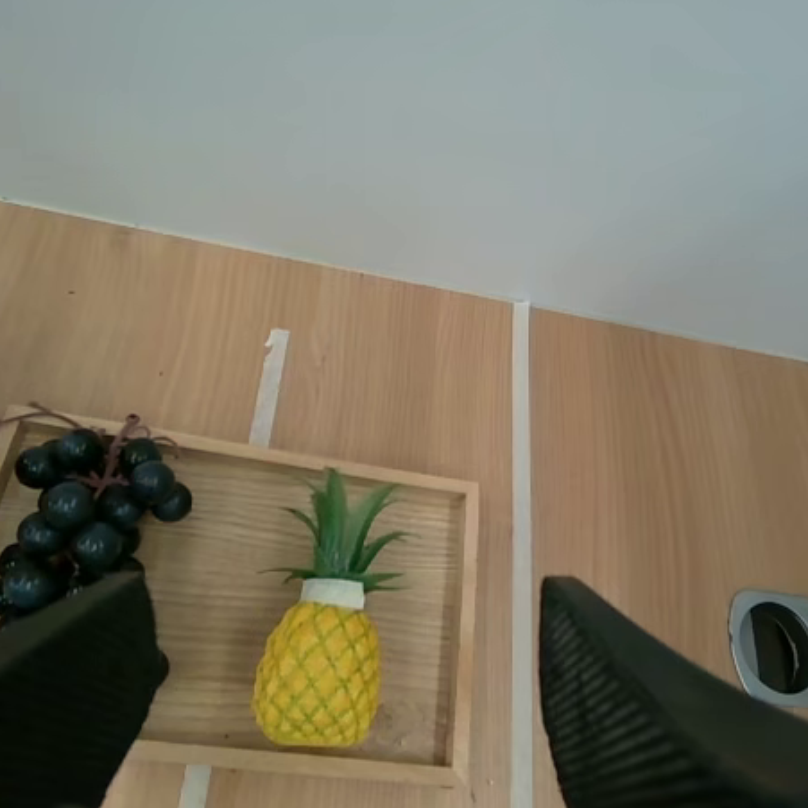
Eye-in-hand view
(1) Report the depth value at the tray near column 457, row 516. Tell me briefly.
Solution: The tray near column 457, row 516 sits 16.2 in from the camera.
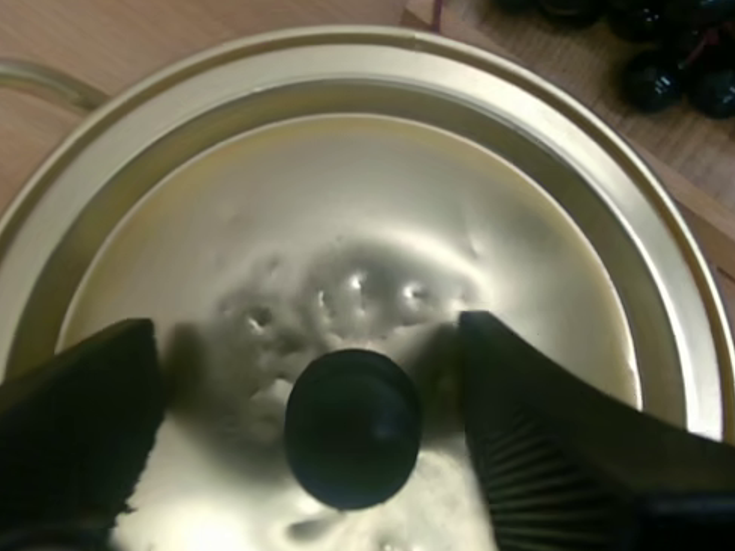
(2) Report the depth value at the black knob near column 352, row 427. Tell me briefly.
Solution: The black knob near column 352, row 427 sits 3.8 in from the camera.
